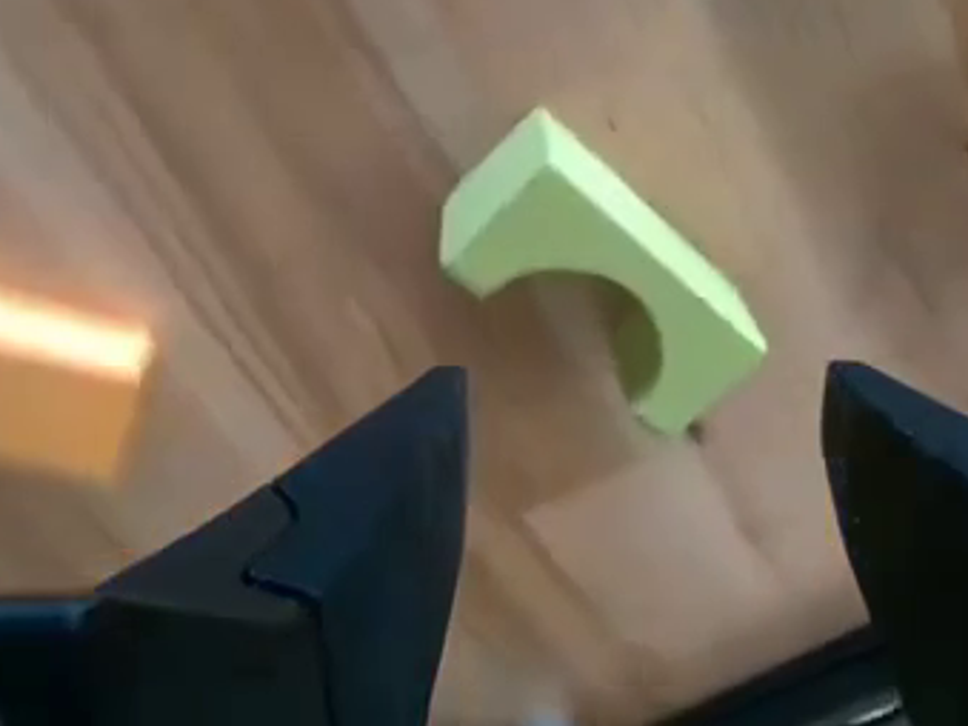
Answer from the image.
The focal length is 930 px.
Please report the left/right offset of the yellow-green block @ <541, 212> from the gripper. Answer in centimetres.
left 1.5 centimetres
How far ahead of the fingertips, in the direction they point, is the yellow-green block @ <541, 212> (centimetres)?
5.9 centimetres
